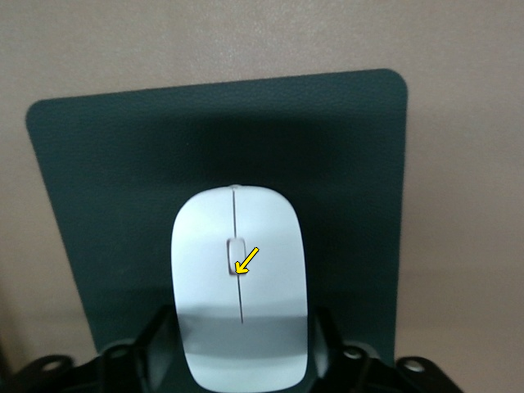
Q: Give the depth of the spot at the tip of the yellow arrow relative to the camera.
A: Looks like 0.138 meters.
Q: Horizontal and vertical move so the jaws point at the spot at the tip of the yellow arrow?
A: 0.001 meters left and 0.034 meters up.
